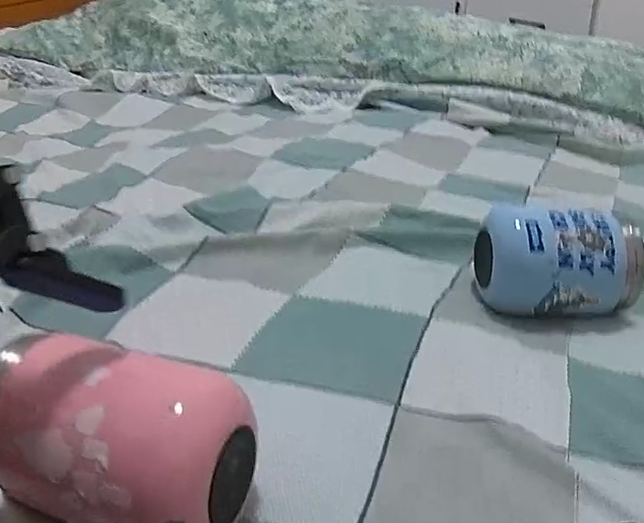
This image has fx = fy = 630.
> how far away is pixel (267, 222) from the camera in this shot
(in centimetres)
55.6 centimetres
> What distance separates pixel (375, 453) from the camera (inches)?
11.9 inches
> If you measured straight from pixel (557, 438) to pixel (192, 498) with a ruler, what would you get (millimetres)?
200 millimetres
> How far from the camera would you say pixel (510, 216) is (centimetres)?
43.3 centimetres
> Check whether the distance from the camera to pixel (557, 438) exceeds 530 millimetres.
no
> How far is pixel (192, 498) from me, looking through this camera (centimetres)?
21.2 centimetres
